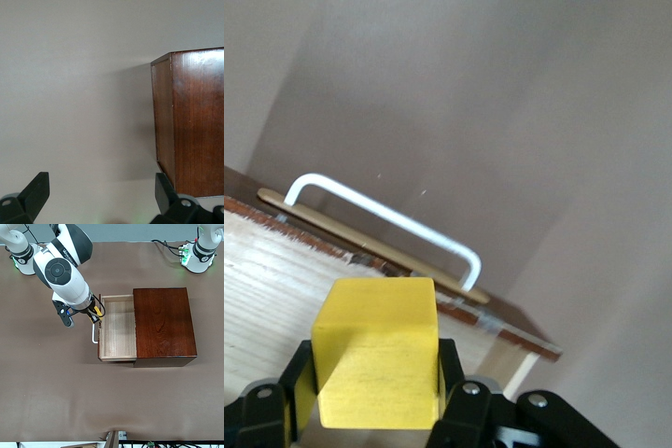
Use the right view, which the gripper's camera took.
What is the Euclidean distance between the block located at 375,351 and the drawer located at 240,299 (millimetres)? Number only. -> 224
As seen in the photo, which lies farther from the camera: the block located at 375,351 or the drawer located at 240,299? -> drawer
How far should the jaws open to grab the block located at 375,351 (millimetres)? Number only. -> 49
